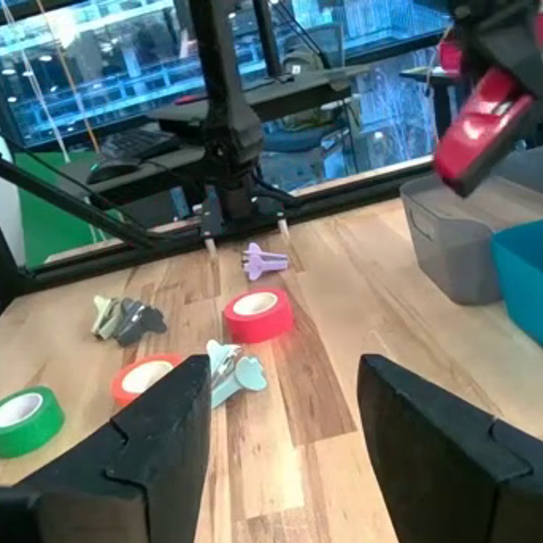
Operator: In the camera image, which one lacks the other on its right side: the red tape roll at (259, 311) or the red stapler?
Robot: the red stapler
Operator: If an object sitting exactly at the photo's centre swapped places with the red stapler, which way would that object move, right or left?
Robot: right
